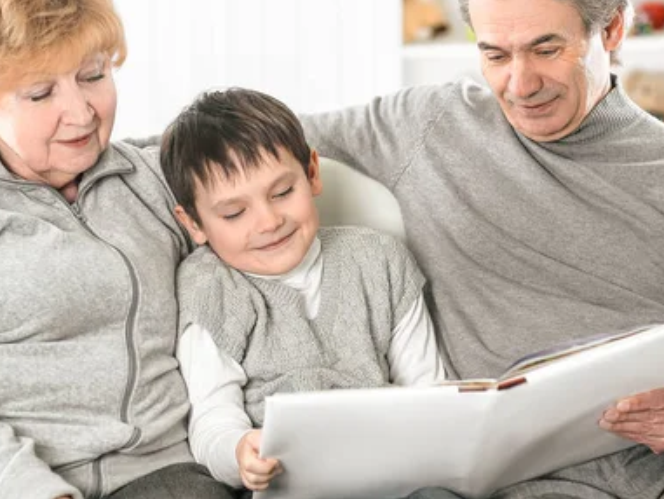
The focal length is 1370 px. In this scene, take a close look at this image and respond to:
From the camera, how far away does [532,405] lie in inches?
62.1

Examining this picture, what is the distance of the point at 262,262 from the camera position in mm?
1840

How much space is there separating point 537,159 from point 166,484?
0.70m

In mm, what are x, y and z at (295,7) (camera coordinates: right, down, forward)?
(-90, -594, 3365)

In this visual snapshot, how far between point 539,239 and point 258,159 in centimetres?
43

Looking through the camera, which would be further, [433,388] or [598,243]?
[598,243]

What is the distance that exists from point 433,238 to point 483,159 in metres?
0.14

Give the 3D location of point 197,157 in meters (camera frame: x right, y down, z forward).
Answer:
(-0.18, -0.12, 1.83)

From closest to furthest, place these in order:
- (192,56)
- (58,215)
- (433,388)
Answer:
(433,388) → (58,215) → (192,56)

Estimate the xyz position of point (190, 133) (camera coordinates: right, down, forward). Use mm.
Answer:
(-192, -158, 1853)

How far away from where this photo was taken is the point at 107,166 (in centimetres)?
188

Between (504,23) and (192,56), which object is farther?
(192,56)

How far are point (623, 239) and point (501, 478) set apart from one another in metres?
0.40

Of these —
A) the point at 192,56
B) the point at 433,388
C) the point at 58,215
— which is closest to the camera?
the point at 433,388

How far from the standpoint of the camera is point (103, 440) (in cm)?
175

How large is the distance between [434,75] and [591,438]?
2311 mm

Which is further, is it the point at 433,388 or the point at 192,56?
the point at 192,56

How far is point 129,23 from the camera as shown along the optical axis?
326cm

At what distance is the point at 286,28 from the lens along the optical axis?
3.37 m

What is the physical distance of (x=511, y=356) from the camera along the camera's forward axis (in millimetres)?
1915

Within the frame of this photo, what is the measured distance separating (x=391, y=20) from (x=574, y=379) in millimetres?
2032

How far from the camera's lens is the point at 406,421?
1.57 m

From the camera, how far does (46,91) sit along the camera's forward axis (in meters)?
1.80
